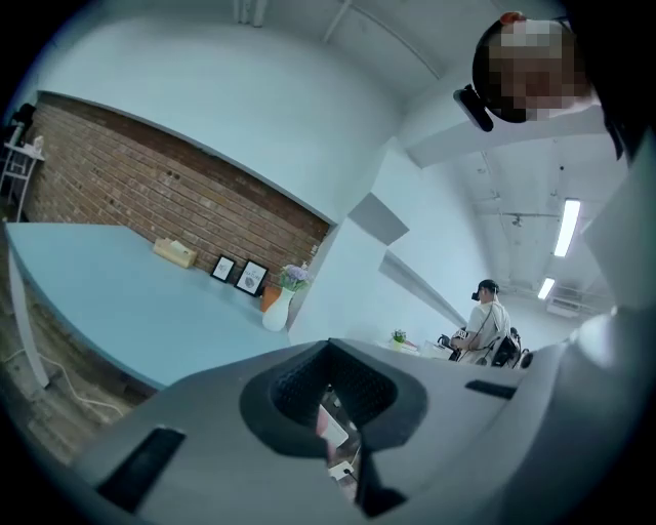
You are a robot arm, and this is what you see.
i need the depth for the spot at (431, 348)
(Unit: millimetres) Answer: 1080
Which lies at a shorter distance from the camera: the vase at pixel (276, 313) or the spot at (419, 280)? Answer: vase at pixel (276, 313)
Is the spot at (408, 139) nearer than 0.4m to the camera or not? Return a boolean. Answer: false
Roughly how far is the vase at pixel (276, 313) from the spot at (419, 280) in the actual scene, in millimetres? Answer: 1494
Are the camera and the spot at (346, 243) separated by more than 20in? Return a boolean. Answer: true
